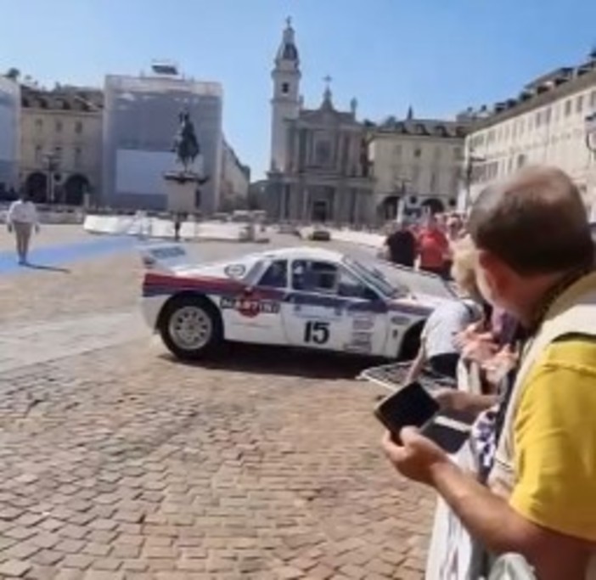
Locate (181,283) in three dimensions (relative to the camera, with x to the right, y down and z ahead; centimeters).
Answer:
(-133, -8, 1088)

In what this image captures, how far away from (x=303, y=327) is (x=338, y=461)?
4132 millimetres

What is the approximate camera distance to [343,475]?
6457 millimetres

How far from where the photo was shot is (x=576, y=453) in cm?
174

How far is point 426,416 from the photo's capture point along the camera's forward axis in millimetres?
2557

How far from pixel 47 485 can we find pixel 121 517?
0.74 metres

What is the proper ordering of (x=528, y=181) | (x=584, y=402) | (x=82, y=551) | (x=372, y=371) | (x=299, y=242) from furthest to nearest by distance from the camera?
(x=299, y=242) > (x=372, y=371) > (x=82, y=551) > (x=528, y=181) > (x=584, y=402)

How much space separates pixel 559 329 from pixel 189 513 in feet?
13.0

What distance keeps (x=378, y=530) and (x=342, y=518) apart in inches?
9.6

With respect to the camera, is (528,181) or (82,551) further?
(82,551)

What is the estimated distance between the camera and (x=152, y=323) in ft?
36.2

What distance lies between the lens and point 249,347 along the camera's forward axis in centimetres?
1187

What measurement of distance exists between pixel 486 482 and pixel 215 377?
7.67 metres

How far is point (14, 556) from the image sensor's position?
4.72 meters

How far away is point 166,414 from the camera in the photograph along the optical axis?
7.95 metres

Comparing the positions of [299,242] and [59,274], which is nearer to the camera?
[59,274]

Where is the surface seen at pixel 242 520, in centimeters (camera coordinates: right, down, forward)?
(-32, 131, 541)

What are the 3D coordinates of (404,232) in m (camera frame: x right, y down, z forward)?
(2.05, -1.11, 18.30)

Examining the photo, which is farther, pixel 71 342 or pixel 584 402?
pixel 71 342

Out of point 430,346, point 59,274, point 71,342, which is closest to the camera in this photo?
point 430,346

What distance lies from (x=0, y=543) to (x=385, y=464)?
2.91m

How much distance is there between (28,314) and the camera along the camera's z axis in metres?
14.2

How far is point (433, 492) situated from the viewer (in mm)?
6301
